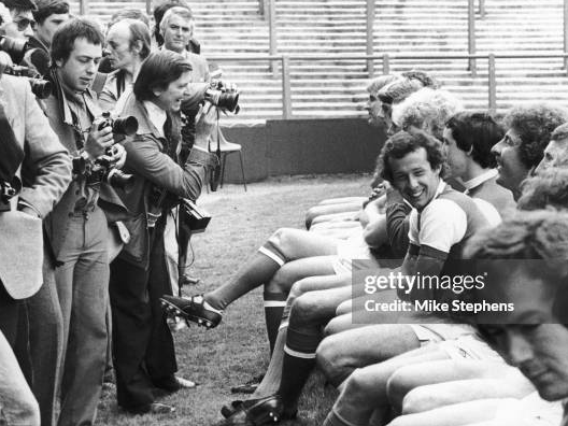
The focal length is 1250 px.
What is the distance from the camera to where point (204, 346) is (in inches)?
277

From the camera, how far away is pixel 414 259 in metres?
4.92

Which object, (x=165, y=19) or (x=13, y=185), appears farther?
(x=165, y=19)

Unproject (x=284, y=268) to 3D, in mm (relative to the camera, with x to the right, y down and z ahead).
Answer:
(3, 276, 6238)

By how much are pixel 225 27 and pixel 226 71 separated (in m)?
1.68

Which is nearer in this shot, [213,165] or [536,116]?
[536,116]

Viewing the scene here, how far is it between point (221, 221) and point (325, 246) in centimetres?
506

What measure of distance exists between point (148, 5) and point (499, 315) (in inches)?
631

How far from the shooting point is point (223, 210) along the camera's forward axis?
1208 centimetres

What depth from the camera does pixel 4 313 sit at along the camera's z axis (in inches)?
165

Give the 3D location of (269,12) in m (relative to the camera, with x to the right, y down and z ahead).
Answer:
(-0.21, -2.93, 18.32)

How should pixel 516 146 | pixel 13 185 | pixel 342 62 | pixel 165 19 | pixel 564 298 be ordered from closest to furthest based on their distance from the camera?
pixel 564 298 < pixel 13 185 < pixel 516 146 < pixel 165 19 < pixel 342 62

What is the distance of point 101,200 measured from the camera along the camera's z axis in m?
5.32

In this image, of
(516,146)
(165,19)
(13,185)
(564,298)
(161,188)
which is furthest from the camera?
(165,19)

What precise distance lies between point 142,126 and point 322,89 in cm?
1169

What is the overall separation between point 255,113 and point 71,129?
1173 centimetres

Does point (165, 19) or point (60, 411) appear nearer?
point (60, 411)

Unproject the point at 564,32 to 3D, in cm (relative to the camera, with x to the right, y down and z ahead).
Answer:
(414, -266, 1846)

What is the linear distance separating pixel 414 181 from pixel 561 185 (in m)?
1.83

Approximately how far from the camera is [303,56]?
16624 millimetres

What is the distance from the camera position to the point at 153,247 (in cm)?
613

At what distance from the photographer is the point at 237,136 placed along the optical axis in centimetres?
1536

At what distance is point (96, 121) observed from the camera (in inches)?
198
